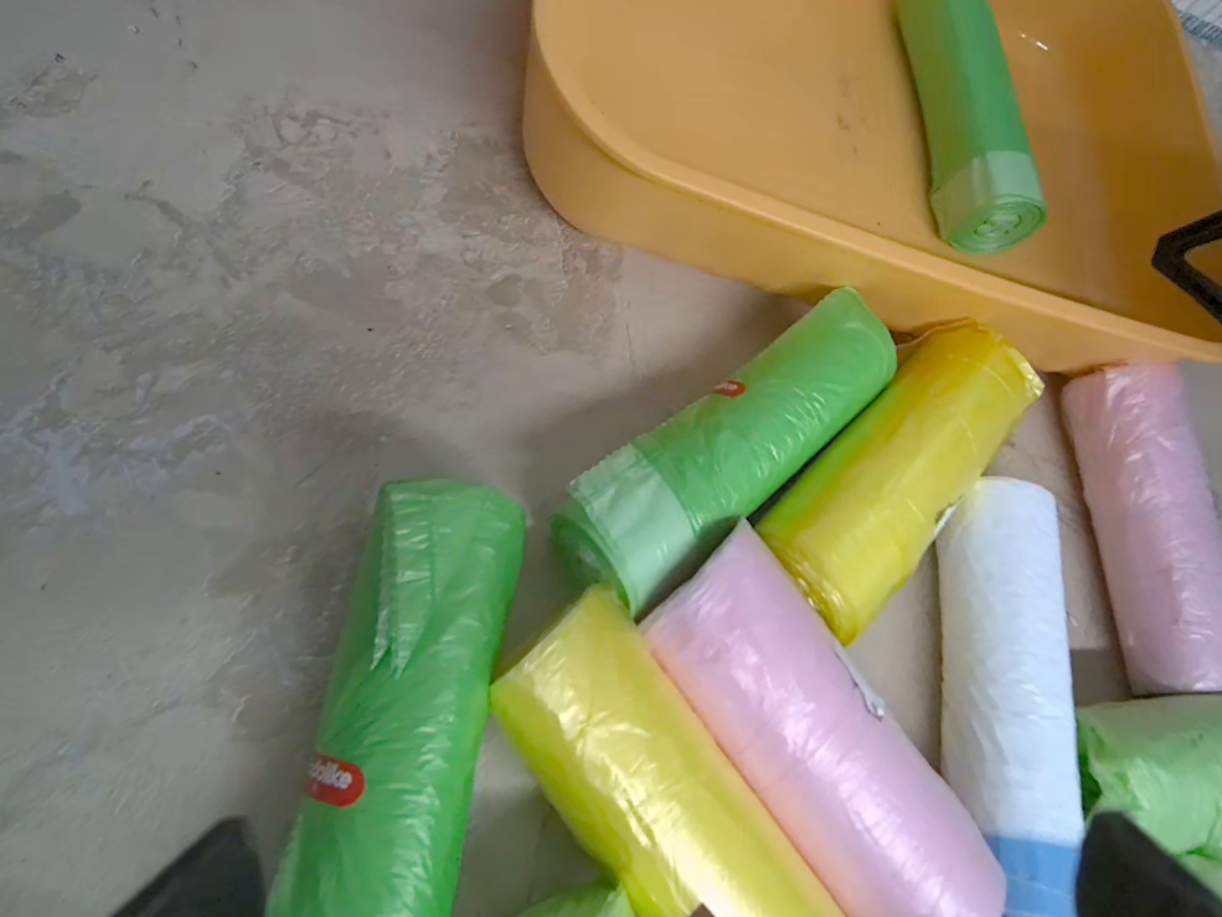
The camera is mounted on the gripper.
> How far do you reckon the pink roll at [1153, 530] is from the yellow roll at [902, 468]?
About 14.2 cm
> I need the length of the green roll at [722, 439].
About 14.3 cm
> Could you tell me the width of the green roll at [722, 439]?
About 3.9 cm
